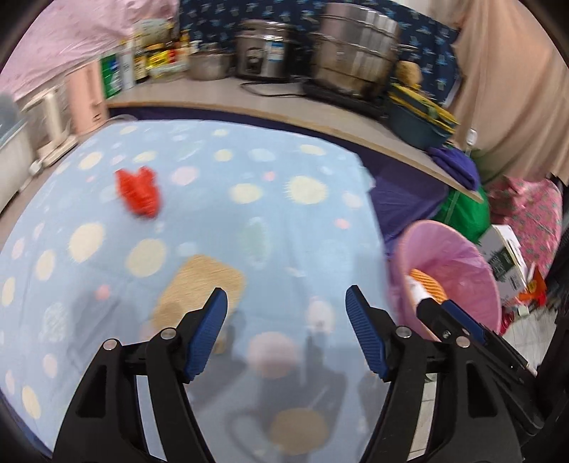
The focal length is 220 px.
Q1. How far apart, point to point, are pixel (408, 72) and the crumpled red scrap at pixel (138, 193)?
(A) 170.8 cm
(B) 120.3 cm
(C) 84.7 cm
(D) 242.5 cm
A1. (C)

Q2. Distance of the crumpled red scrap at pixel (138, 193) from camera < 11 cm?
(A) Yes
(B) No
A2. (B)

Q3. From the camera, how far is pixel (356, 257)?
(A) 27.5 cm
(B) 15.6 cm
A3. (A)

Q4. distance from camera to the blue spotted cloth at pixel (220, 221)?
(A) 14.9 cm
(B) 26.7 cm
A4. (B)

